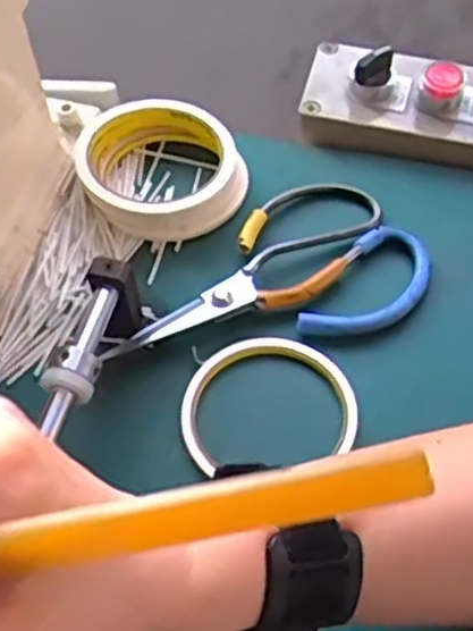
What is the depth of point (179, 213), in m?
0.462
